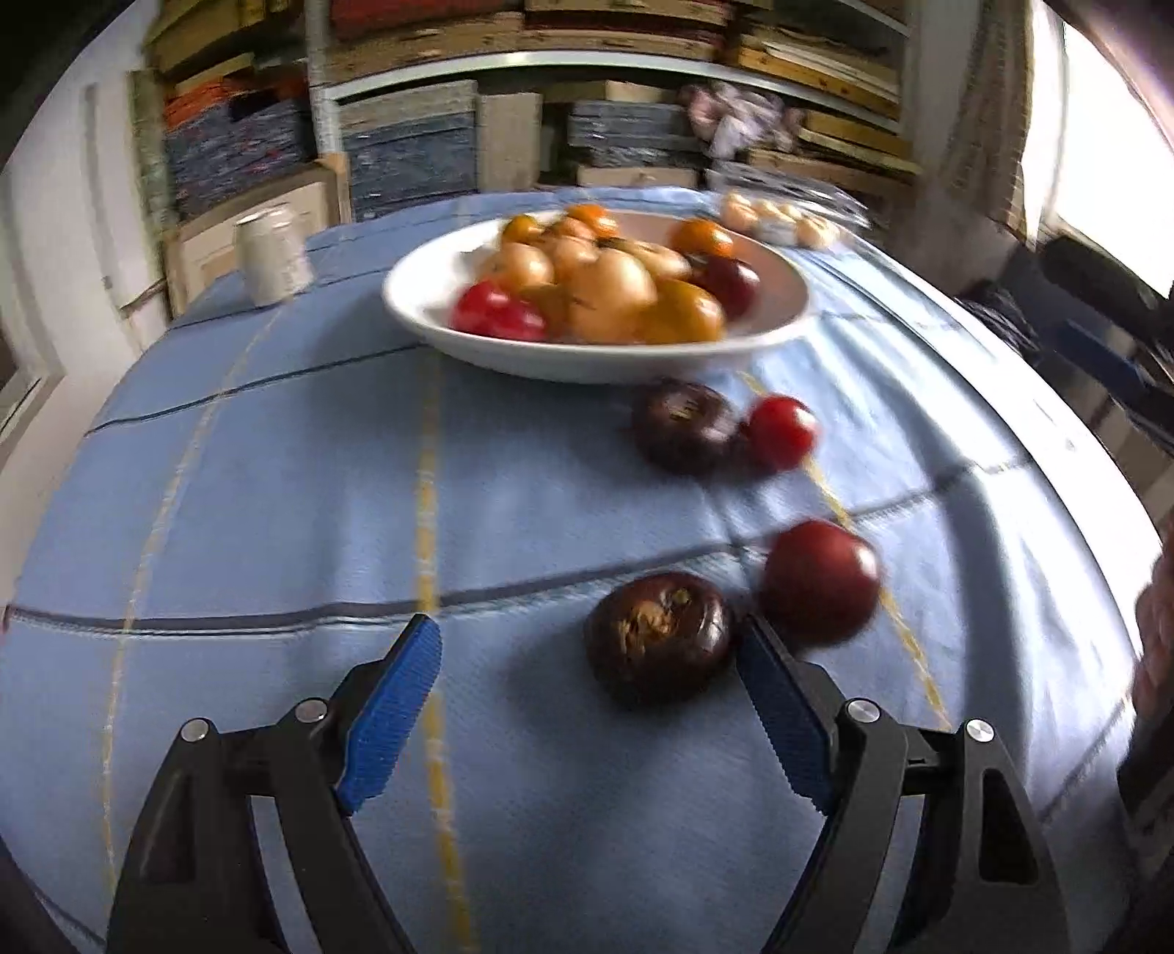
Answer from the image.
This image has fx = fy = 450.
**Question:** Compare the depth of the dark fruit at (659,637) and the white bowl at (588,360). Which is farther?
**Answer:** The white bowl.

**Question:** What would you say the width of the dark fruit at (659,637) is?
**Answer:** 1.5 inches.

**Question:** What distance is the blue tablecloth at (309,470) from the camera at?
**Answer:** 6.8 inches.

